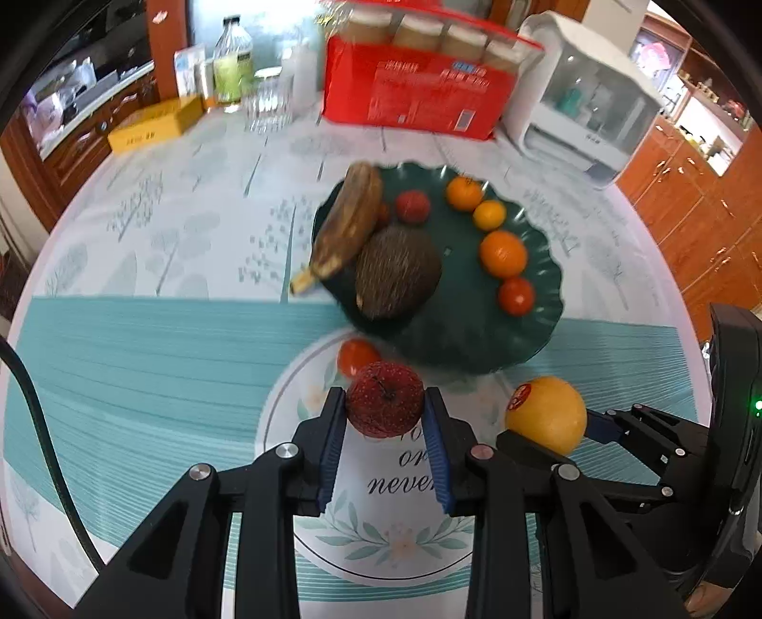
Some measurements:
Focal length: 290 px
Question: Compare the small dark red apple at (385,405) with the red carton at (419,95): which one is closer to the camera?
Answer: Checking the small dark red apple at (385,405) against the red carton at (419,95), the one with less depth is the small dark red apple.

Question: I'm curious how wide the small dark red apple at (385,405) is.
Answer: The small dark red apple at (385,405) is approximately 31 mm in width.

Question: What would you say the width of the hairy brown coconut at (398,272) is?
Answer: The hairy brown coconut at (398,272) measures 60 mm across.

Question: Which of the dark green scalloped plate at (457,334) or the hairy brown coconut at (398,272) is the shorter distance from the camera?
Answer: Between the hairy brown coconut at (398,272) and the dark green scalloped plate at (457,334), the nearer to the camera turns out to be the hairy brown coconut.

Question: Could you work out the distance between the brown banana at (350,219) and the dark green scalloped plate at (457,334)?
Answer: Taking depth into account, the brown banana at (350,219) and the dark green scalloped plate at (457,334) are 120 mm apart.

